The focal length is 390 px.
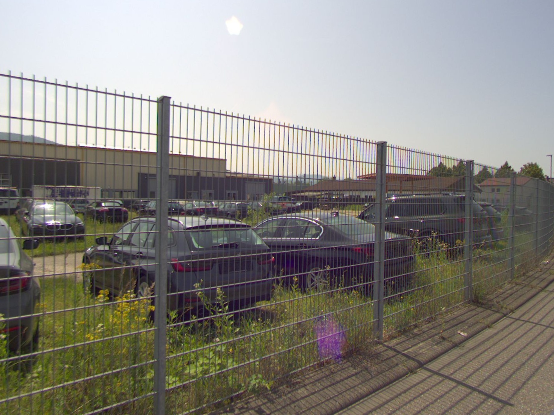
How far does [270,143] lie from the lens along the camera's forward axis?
9.83 feet

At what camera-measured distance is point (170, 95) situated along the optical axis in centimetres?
244

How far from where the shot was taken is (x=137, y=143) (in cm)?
235

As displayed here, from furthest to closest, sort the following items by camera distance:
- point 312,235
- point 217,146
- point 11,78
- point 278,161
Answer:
point 312,235 → point 278,161 → point 217,146 → point 11,78

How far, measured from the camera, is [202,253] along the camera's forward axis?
485cm

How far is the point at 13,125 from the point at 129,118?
60 cm

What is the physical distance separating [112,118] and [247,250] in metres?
3.17

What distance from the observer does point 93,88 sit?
2.19 meters

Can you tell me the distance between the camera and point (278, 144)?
306cm

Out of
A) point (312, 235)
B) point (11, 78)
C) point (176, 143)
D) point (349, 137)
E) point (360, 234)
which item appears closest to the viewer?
point (11, 78)

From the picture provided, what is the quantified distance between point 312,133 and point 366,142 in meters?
0.71

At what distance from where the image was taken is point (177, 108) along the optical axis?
100 inches

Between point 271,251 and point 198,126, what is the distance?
11.0ft

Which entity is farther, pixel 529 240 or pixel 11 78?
pixel 529 240

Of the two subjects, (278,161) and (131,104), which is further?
(278,161)

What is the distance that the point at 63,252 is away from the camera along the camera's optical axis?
483 inches

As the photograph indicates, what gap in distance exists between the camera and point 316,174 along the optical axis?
343 centimetres

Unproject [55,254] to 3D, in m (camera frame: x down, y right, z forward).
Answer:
(1.40, -6.92, 12.00)

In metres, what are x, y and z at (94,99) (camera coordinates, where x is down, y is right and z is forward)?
(-0.60, -1.05, 2.19)

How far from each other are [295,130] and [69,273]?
7.09m

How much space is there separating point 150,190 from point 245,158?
58.5 metres

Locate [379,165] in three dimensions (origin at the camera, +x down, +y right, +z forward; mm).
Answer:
(-436, 1092, 4167)

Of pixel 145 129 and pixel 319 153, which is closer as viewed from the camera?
pixel 145 129
